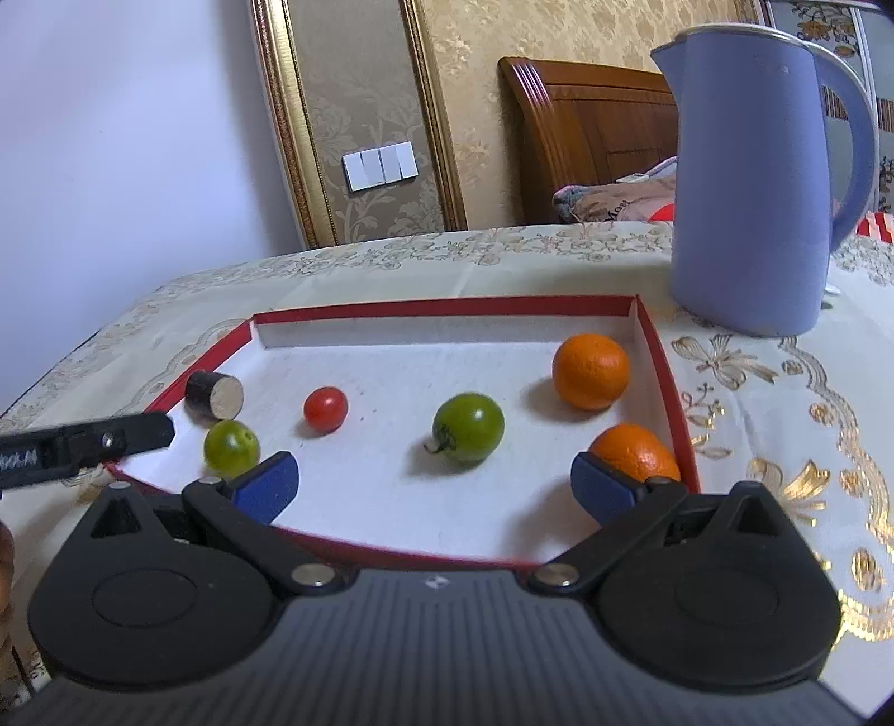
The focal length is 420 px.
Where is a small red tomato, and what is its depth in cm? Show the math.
Pixel: (327, 404)
Edge pixels: (309, 425), (343, 392)
Apparent size = √((343 − 309)² + (425 − 392)²) = 47 px
True size ≈ 2.9 cm
Depth = focal length × true size / apparent size = 420 × 2.9 / 47 = 25.9 cm
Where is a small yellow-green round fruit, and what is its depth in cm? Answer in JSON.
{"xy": [231, 444], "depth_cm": 20.9}
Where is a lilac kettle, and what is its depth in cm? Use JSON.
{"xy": [755, 228], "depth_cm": 22.0}
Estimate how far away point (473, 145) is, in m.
1.048
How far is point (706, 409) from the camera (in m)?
0.200
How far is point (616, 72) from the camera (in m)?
1.099
